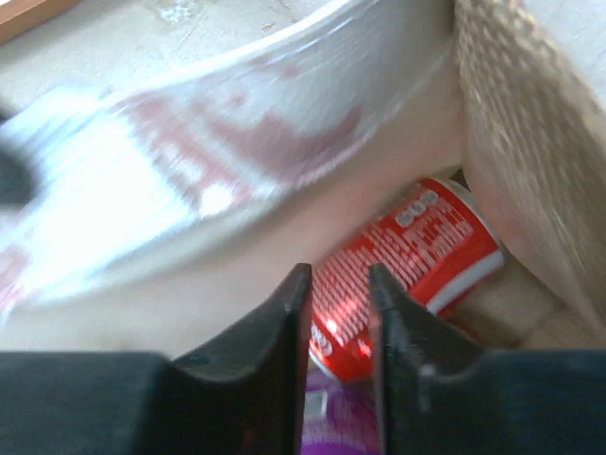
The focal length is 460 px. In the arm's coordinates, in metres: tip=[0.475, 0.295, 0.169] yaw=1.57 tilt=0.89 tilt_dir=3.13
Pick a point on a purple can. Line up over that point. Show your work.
Purple can: pixel (340, 454)
Spot straight below the gripper: (339, 254)
Offset right in the image ≈ 0.000 m
Offset up in the image ≈ -0.083 m
Image right, in the arm's axes = (cos(yaw), sin(yaw)) = (cos(1.57), sin(1.57)) = (0.001, 1.000)
Image up, in the arm's axes = (-sin(yaw), cos(yaw)) = (-1.000, 0.001)
Move = offset right × image right + offset up × image up = 0.000 × (0.001, 1.000) + (-0.083) × (-1.000, 0.001) = (0.083, 0.000) m
New position = tip + move = (0.475, 0.295) + (0.083, 0.000) = (0.558, 0.295) m
Distance to move = √(0.083² + 0.000²) = 0.083 m
Already lined up (within 0.02 m)? 0.083 ≥ 0.02, so no
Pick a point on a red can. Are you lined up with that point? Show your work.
Red can: pixel (435, 244)
Spot straight below the gripper: (339, 254)
Offset right in the image ≈ 0.047 m
Offset up in the image ≈ 0.005 m
Image right, in the arm's axes = (cos(yaw), sin(yaw)) = (cos(1.57), sin(1.57)) = (0.001, 1.000)
Image up, in the arm's axes = (-sin(yaw), cos(yaw)) = (-1.000, 0.001)
Move = offset right × image right + offset up × image up = 0.047 × (0.001, 1.000) + 0.005 × (-1.000, 0.001) = (-0.005, 0.047) m
New position = tip + move = (0.475, 0.295) + (-0.005, 0.047) = (0.470, 0.342) m
Distance to move = √((-0.005)² + 0.047²) = 0.047 m
Lined up (within 0.02 m)? 0.047 ≥ 0.02, so no
